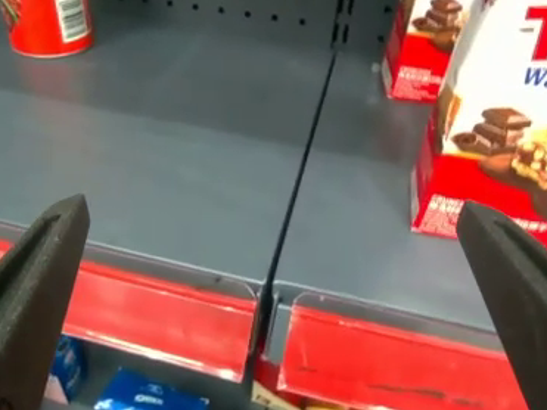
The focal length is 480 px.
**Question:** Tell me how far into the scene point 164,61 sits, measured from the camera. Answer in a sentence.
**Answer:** The distance from the camera to point 164,61 is 15.4 in.

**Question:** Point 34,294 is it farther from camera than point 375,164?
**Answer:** no

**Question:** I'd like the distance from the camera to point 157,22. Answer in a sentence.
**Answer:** From the look of it, point 157,22 is 17.7 in from the camera.

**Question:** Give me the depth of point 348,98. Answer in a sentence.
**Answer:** The distance between the lens and point 348,98 is 14.7 in.

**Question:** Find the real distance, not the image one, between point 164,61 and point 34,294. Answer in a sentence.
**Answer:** distance from point 164,61 to point 34,294 is roughly 13.2 in

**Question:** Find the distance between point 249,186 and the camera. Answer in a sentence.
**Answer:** From the viewpoint of this photo, point 249,186 is 10.9 in away.

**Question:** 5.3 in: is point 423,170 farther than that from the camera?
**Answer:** yes

